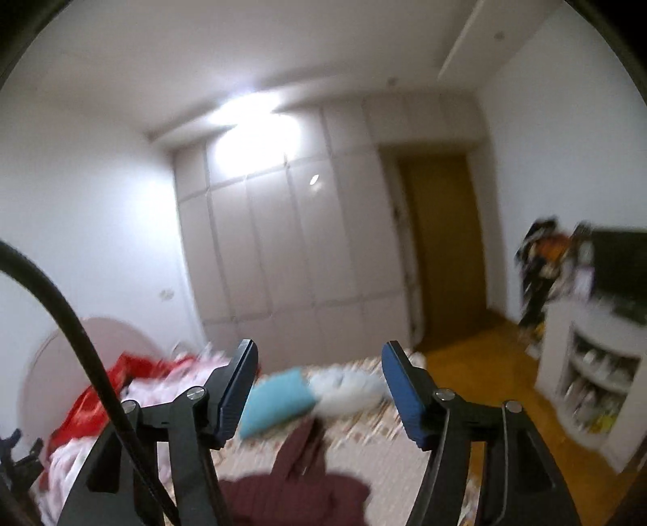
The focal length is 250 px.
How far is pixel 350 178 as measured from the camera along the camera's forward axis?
7.112ft

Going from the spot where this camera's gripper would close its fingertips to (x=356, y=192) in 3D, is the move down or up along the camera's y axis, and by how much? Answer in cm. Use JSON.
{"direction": "up", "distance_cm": 83.5}

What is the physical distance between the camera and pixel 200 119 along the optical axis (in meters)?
1.87

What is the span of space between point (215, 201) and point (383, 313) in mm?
2018

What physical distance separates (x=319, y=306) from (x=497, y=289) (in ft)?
7.39

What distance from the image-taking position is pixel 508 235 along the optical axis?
215.1cm

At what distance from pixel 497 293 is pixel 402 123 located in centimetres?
230.2

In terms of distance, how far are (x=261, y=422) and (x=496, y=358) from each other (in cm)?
228.5

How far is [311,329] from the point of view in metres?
2.41

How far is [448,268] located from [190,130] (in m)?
3.34

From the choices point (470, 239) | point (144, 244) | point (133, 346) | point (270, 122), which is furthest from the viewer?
point (470, 239)

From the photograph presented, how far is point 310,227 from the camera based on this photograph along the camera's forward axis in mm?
2260

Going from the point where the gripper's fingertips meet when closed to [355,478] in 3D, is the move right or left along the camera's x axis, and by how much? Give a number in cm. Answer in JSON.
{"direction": "right", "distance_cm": 13.1}

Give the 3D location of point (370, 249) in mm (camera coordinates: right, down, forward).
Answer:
(465, -271, 2251)

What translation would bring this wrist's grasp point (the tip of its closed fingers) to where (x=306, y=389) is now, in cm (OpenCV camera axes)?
(-6.9, 52.0, 104.2)

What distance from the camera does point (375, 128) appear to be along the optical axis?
6.841 ft

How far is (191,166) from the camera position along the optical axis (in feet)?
7.43

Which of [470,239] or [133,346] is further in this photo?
[470,239]

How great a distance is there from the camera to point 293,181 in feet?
7.24

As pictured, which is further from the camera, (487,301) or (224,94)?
(487,301)

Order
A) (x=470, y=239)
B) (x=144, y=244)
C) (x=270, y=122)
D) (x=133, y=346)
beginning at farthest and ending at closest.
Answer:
(x=470, y=239) > (x=270, y=122) > (x=144, y=244) > (x=133, y=346)

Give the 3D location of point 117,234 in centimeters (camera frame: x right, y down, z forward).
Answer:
(-158.7, -35.6, 145.4)

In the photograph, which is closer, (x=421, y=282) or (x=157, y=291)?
(x=157, y=291)

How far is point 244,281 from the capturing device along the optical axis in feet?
7.84

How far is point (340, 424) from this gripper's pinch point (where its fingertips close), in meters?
1.14

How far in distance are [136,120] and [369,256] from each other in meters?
2.62

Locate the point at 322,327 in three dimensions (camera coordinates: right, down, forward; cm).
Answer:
(2.7, 46.9, 239.4)
